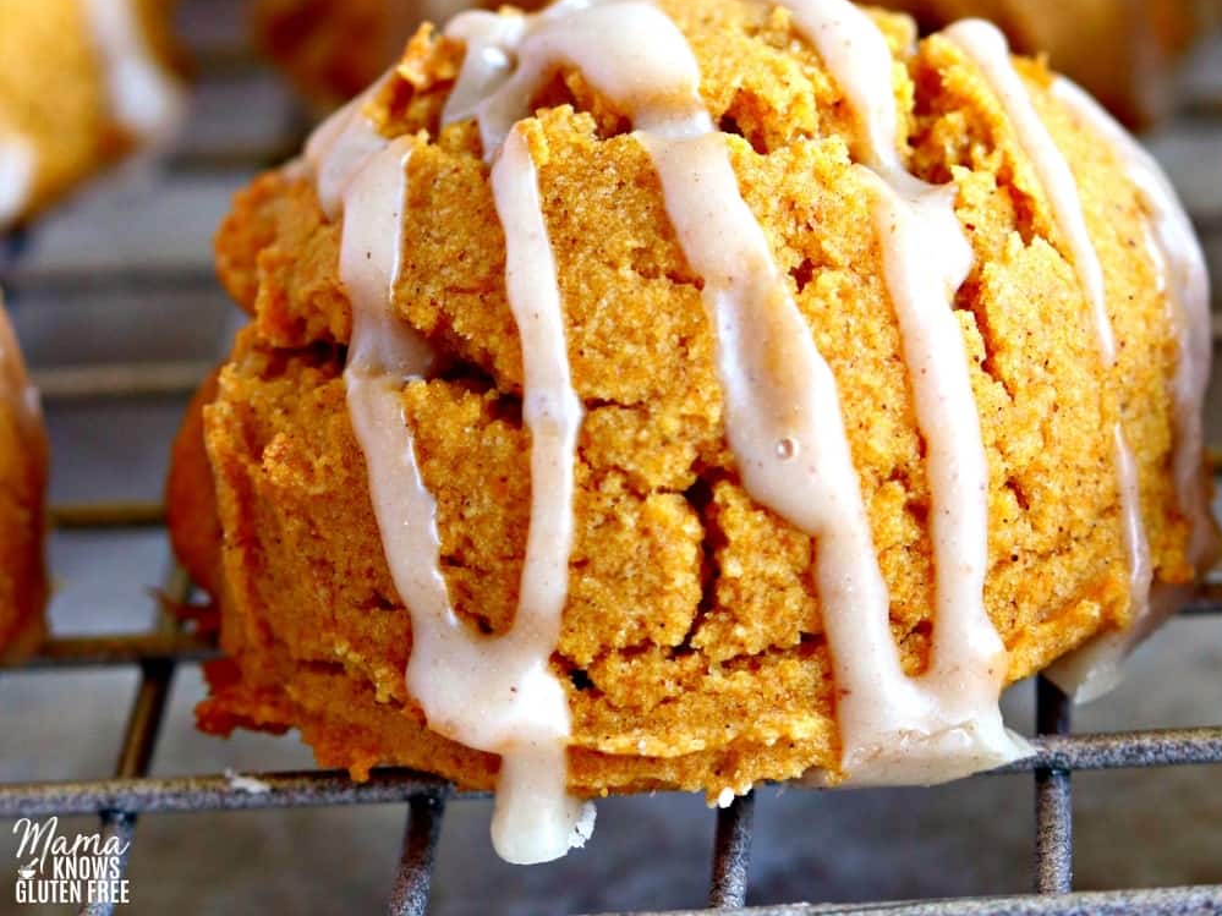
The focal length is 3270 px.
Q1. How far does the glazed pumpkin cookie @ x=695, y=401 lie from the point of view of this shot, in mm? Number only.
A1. 181

